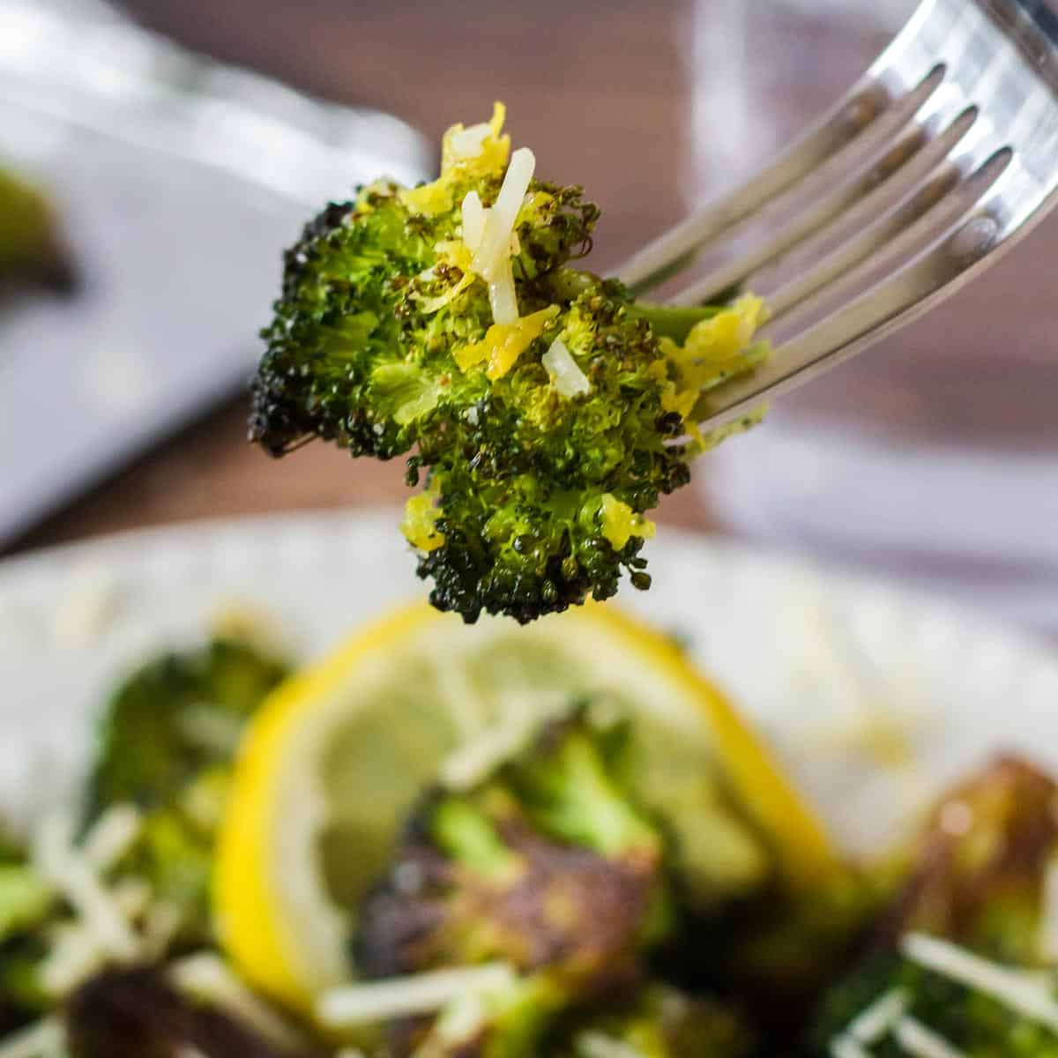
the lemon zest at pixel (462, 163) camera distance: 7 inches
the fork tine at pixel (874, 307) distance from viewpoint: 8 inches
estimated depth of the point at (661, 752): 11 inches
